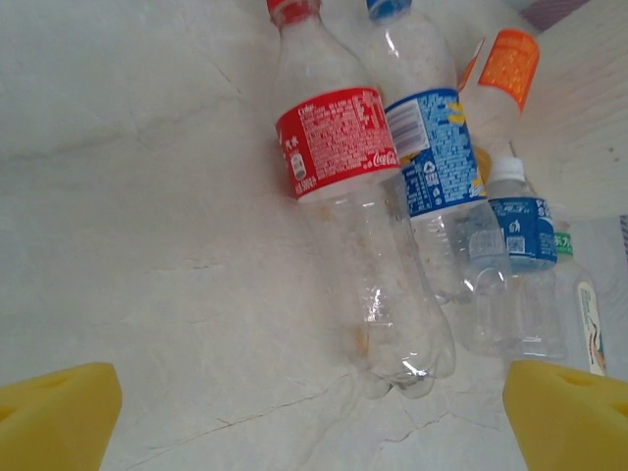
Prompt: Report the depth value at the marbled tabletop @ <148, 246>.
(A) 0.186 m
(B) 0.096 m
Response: A

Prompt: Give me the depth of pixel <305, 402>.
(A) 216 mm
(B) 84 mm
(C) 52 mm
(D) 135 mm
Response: A

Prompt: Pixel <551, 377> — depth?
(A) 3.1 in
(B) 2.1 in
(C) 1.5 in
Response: A

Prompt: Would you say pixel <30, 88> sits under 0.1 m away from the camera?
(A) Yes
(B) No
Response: B

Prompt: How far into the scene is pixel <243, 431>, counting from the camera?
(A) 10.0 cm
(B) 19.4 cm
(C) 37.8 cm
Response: B

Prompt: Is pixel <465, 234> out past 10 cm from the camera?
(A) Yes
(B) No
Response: A

